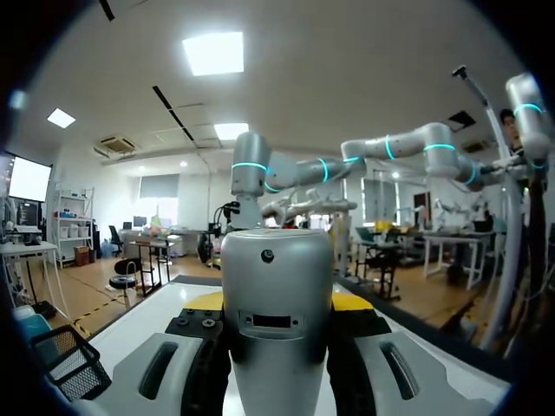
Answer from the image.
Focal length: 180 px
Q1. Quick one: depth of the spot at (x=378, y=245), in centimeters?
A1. 194

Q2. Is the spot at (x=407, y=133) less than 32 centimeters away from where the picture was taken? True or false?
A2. false

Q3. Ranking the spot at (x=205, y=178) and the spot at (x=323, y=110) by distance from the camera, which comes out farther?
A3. spot at (x=205, y=178)

